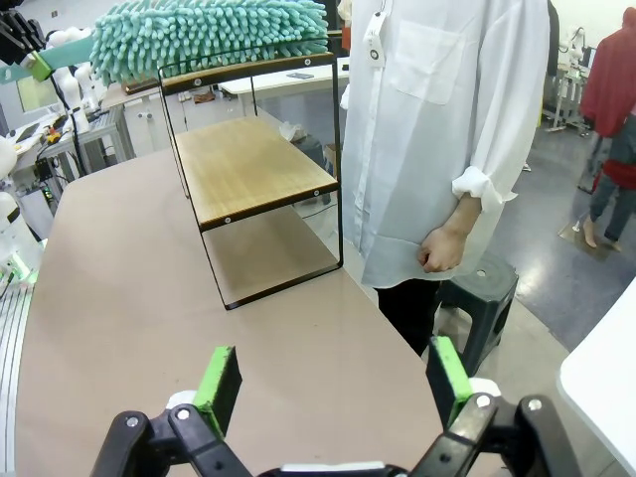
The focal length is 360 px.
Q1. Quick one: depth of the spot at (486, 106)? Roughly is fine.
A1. 48 centimetres

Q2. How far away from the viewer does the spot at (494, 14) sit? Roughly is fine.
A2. 40 centimetres

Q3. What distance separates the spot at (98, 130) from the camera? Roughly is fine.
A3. 199 centimetres

